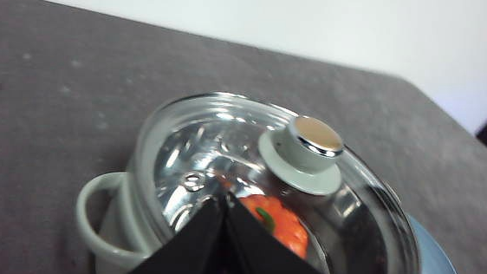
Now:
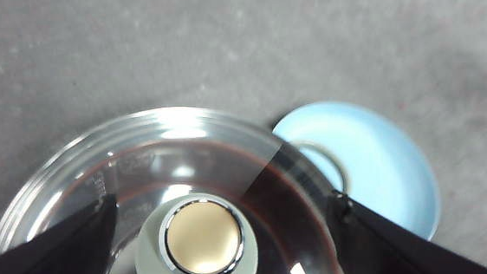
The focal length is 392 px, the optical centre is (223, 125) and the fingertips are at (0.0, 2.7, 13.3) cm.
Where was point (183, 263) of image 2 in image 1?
[305, 137]
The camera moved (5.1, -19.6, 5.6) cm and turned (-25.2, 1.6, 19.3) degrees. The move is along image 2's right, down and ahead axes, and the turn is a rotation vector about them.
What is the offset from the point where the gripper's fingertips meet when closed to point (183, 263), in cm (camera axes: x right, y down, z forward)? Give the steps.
Match in image 1: (305, 137)
Lens distortion: small
Without the rotation = (305, 137) rotated by (25.2, -1.6, -19.3) degrees = (270, -71)
Parallax in y = -71 - 263 = -334 px
Pixels from centre = -71 - 125 = -196 px
Depth = (focal length × move down - pixels from centre × move ahead) / parallax = (392 × (-19.6) - (-196) × 5.6) / (-334) = (-7683.2 - (-1097.6)) / (-334) = -6585.6 / (-334) = 19.7 cm
Right of the camera = (x - centre x) × depth / focal length = (183 - 223) × 19.7 / 392 = -2.0 cm
Down from the camera = (y - centre y) × depth / focal length = (263 - 125) × 19.7 / 392 = 6.9 cm
From the fingertips = (right, down, depth) - fingertips = (-2.0, 6.9, 19.7) - (0.0, 2.7, 13.3) = (-2.0, 4.2, 6.4) cm
Would closing now pinch that exact spot? no
